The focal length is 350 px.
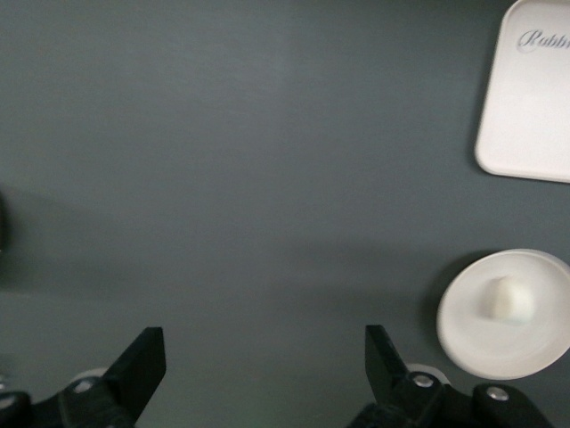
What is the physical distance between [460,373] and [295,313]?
277mm

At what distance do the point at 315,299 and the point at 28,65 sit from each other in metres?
0.522

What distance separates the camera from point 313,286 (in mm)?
516

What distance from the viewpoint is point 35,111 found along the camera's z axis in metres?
0.484

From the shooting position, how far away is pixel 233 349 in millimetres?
542

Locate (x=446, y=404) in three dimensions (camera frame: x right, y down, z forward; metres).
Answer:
(0.046, 0.054, 0.100)

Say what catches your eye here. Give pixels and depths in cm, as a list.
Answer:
- tray (525,124): 45.4 cm
- plate (543,352): 51.1 cm
- bun (505,299): 48.8 cm

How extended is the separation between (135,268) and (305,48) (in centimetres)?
40.0

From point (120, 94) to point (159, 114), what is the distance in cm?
6.0

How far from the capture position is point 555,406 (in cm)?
54.4

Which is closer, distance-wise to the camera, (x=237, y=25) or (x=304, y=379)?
(x=237, y=25)

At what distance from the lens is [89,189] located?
1.650ft

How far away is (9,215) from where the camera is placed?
51.7 centimetres

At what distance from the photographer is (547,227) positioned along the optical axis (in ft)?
1.593

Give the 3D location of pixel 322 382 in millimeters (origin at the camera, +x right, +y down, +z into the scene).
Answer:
(56, 261, 546)

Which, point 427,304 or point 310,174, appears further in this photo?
point 427,304

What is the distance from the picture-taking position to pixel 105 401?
0.098 m

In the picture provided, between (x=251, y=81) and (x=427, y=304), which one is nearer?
(x=251, y=81)
